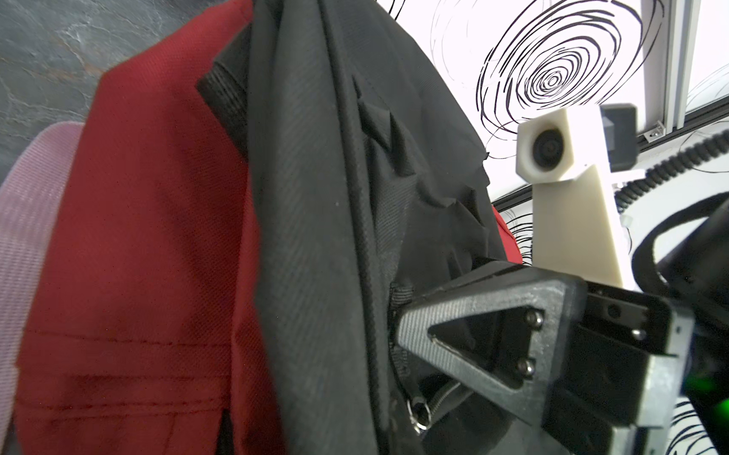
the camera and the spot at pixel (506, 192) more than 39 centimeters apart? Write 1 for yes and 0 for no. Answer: 1
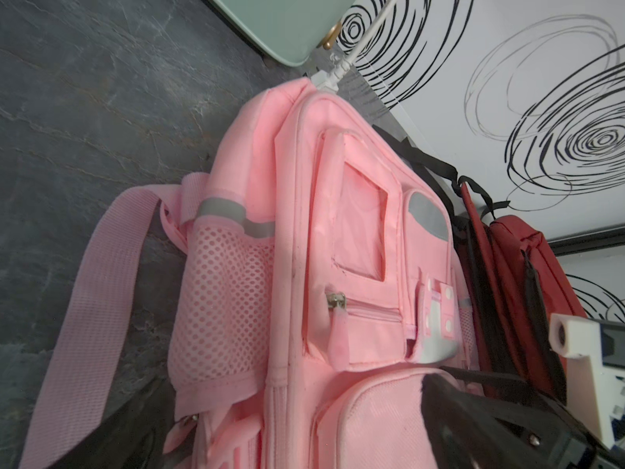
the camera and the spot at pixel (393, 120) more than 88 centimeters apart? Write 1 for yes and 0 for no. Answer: 0
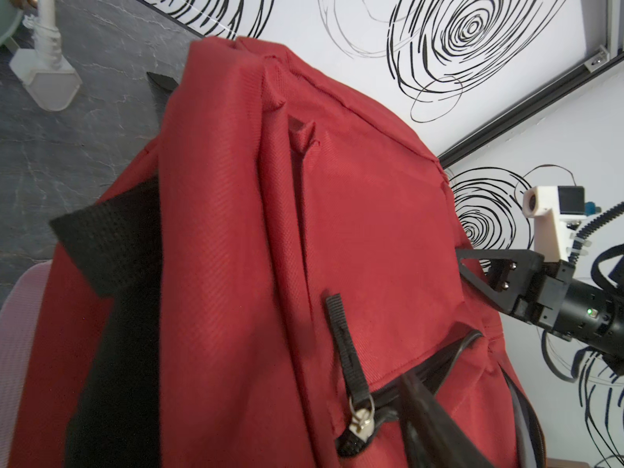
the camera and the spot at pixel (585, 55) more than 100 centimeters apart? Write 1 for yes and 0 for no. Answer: 0
